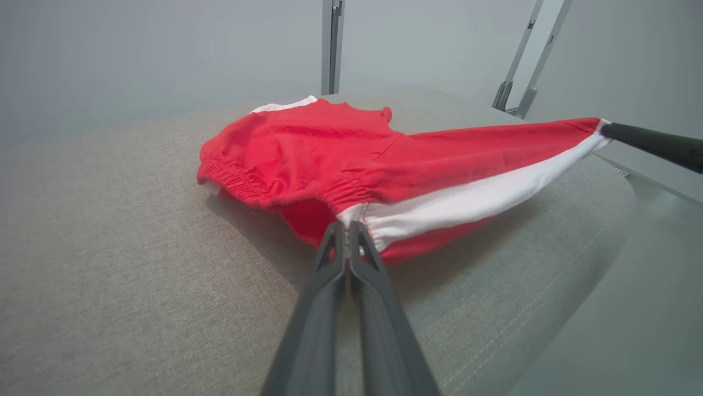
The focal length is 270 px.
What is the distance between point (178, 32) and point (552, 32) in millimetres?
1296

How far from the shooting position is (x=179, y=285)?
17.4 cm

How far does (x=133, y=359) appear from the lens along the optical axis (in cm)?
14.2

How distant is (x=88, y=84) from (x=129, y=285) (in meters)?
0.60

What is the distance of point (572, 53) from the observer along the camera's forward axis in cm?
99.2

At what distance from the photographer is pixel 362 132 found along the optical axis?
0.32 meters

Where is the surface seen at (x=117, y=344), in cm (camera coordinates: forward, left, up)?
(14.5, 13.0, -7.5)

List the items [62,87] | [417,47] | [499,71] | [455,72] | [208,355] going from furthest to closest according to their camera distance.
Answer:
[499,71]
[455,72]
[417,47]
[62,87]
[208,355]

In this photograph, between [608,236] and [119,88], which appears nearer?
[608,236]

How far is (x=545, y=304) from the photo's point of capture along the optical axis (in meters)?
0.22

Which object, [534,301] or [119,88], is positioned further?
[119,88]

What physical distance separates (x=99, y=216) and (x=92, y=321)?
0.310ft

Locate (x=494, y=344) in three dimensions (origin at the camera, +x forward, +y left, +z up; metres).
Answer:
(0.192, -0.103, -0.096)

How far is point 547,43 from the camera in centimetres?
105.4

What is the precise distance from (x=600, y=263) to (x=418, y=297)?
0.22 meters

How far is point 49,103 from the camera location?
49.7 cm

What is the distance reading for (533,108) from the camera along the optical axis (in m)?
1.16

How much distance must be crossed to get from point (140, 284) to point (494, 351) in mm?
243

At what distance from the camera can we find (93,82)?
521 millimetres

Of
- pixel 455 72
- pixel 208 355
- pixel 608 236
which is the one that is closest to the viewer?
pixel 208 355

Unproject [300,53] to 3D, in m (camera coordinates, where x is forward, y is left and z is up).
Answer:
(0.718, 0.136, 0.420)

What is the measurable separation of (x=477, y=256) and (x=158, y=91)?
0.72m

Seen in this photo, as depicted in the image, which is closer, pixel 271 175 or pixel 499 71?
pixel 271 175
